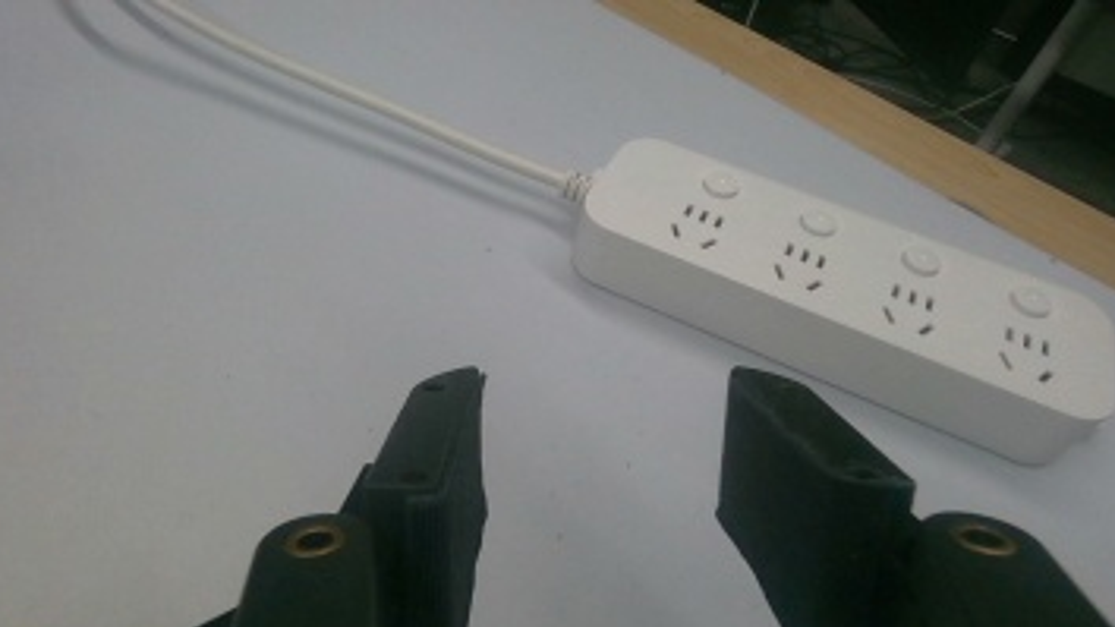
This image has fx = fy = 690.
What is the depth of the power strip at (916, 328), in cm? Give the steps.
True span ≈ 19.5 cm
Opposite edges: (587, 205), (1112, 402)
Span in the image = √((1112 − 587)² + (402 − 205)²) = 561 px
Depth = focal length × true span ÷ span in the image = 690 × 19.5 ÷ 561 = 24.0 cm
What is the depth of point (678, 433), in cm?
24.4
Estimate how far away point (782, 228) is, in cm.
27.0
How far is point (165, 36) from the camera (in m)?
0.368
